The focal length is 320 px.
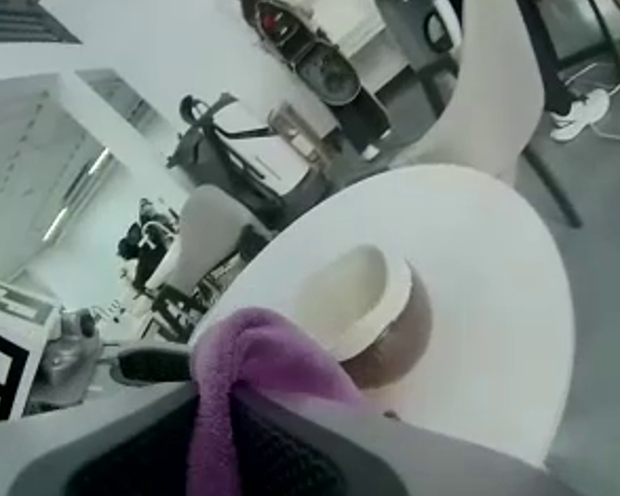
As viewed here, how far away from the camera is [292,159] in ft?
7.59

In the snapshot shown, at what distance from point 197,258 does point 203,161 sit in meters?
1.14

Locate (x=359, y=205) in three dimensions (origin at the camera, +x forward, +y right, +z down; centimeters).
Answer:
(43.8, 6.8, -5.6)

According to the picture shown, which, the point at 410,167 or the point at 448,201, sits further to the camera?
the point at 410,167

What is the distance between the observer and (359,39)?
2603 mm

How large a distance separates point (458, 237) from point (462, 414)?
14.9 centimetres

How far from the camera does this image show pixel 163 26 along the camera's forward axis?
2.65 m

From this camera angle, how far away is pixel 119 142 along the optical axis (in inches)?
93.59

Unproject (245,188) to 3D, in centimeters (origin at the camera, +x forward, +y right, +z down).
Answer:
(168.8, -34.2, -32.3)

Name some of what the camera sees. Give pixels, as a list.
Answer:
- purple cloth (252,347)

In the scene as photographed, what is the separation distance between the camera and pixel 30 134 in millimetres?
2679

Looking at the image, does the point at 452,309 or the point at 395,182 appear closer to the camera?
the point at 452,309

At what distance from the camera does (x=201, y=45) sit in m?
2.79

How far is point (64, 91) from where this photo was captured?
83.07 inches

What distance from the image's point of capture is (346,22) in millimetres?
2681

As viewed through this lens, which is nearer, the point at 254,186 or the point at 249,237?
the point at 249,237

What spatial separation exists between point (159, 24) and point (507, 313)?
3.79 m

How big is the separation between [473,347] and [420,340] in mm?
34
